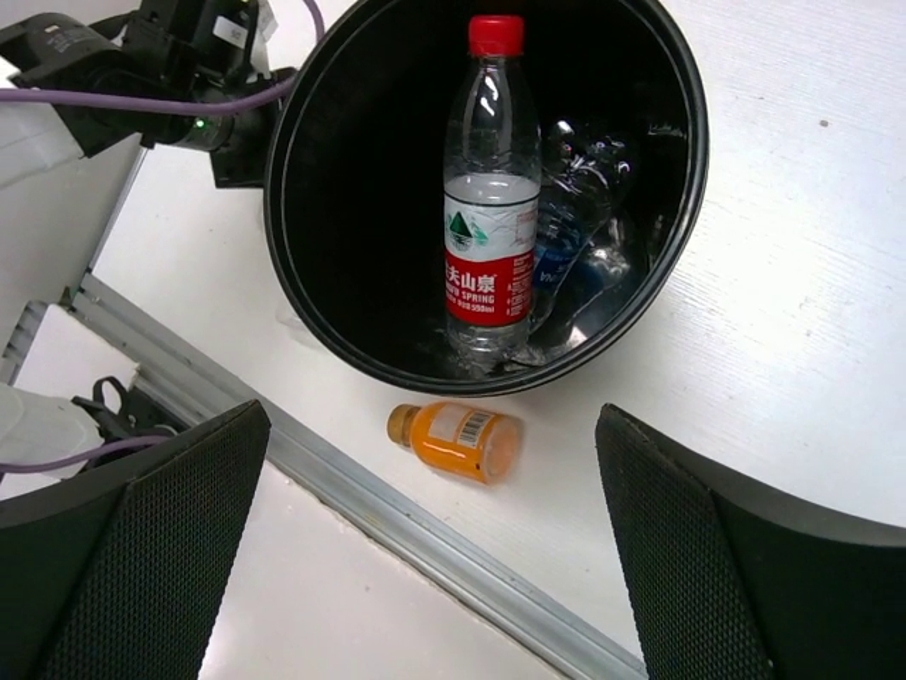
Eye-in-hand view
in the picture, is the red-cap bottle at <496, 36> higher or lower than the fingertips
higher
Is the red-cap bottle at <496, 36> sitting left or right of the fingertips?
right
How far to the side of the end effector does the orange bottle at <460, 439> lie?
0.5 in right
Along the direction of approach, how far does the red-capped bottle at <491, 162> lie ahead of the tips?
~8.7 in
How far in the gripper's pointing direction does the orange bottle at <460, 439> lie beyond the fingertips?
~6.1 in
